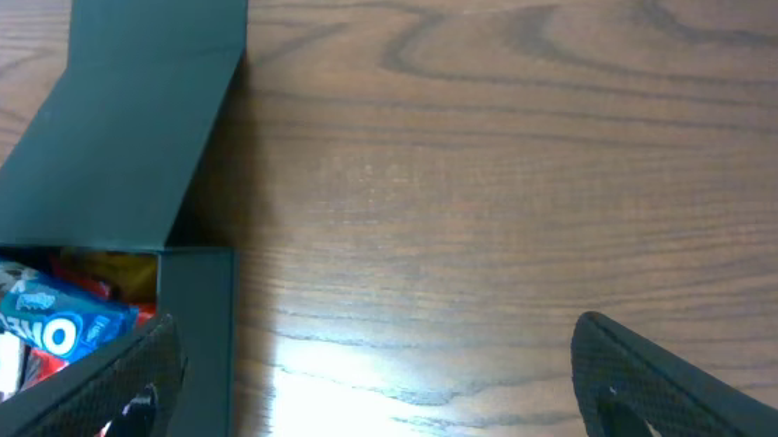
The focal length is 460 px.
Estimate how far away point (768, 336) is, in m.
0.25
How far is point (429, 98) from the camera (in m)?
0.33
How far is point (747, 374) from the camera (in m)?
0.25
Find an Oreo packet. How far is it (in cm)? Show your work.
Location: (35, 306)
Edges: (31, 345), (56, 281)
Apparent size = √((56 − 31)² + (345 − 281)²) = 69 px
True size ≈ 4.3 cm
Depth = focal length × true size ÷ apparent size = 460 × 4.3 ÷ 69 = 28.7 cm
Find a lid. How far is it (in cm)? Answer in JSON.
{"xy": [91, 178], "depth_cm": 33.9}
